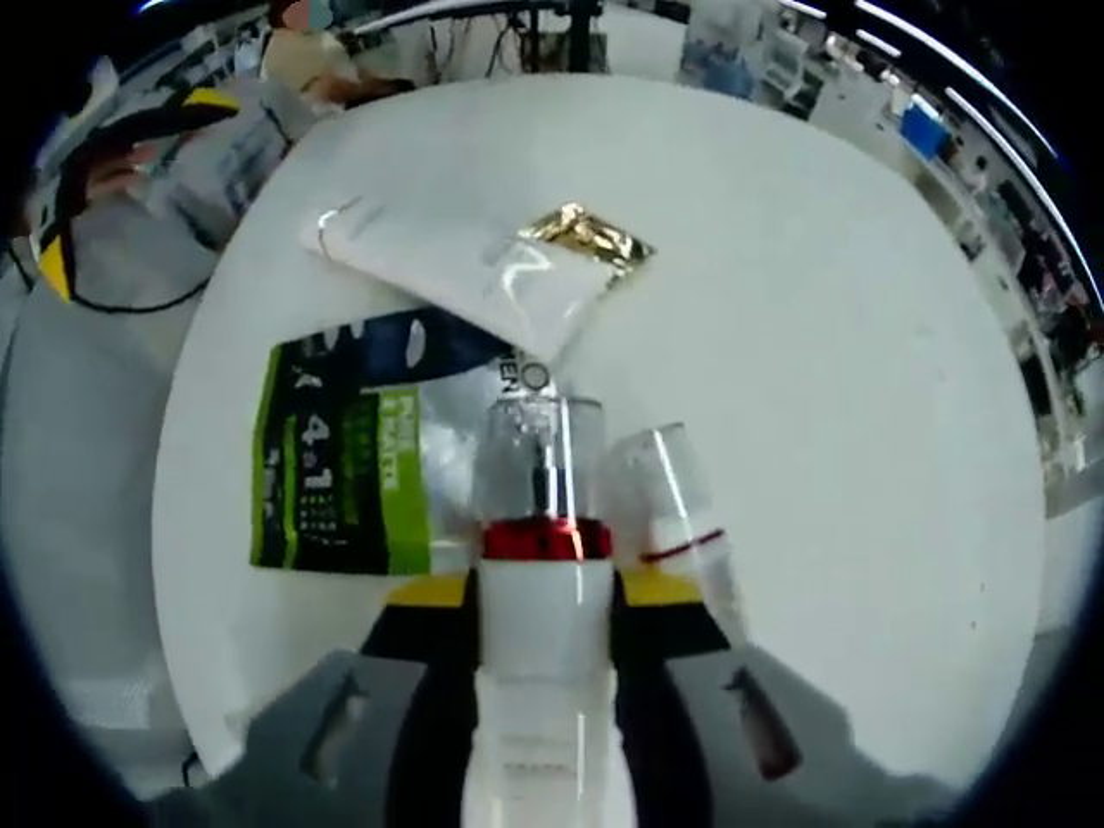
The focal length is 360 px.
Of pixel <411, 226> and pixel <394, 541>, pixel <394, 541> is lower.
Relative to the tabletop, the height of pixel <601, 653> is 3.9 cm.
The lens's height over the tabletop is 13.7 cm.
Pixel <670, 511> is 2.5 cm above the tabletop.
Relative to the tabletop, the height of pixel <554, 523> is 4.1 cm.
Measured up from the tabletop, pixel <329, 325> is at 0.0 cm.
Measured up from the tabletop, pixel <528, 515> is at 3.8 cm.
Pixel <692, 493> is 2.7 cm above the tabletop.
